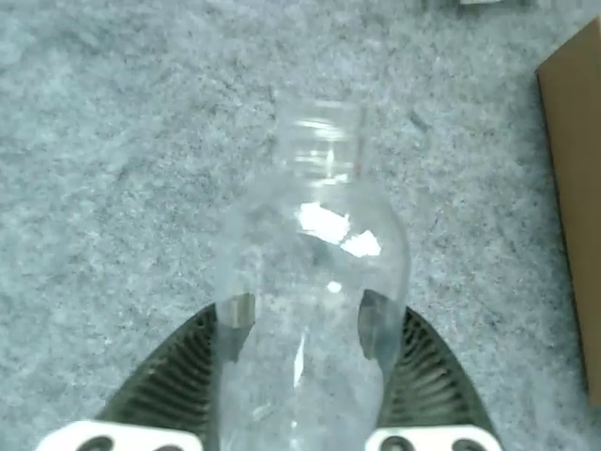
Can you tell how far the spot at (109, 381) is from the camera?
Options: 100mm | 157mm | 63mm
157mm
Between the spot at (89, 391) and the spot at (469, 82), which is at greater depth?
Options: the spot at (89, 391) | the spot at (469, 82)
the spot at (469, 82)
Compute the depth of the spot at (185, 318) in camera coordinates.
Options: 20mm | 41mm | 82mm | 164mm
164mm
